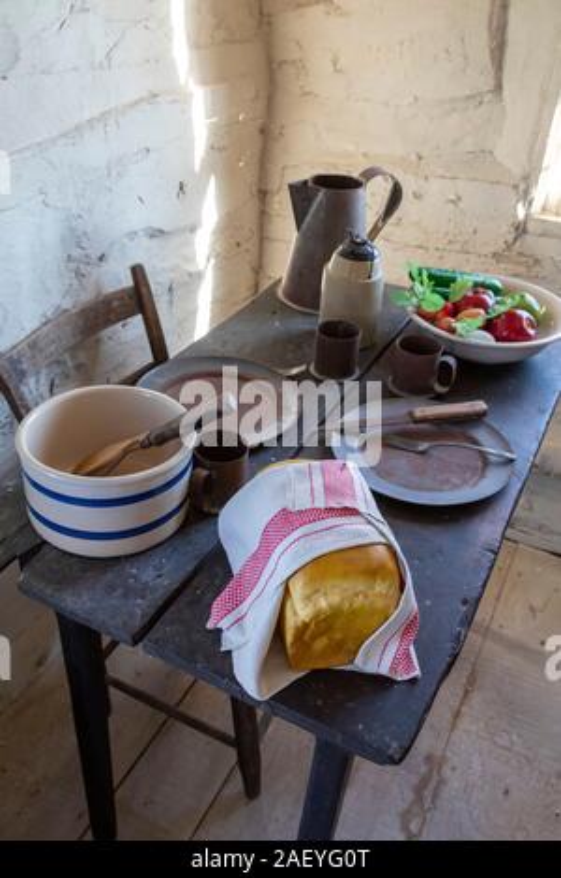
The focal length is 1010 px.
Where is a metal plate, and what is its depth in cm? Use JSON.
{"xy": [436, 462], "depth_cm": 143.0}
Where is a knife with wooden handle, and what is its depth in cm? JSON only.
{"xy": [419, 417], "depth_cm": 148.2}
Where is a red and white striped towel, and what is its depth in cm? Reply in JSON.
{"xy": [288, 544], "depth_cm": 110.6}
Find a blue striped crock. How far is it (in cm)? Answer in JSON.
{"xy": [100, 497], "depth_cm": 116.8}
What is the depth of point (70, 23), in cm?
157.1
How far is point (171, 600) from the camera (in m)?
1.20
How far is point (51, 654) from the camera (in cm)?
200.3
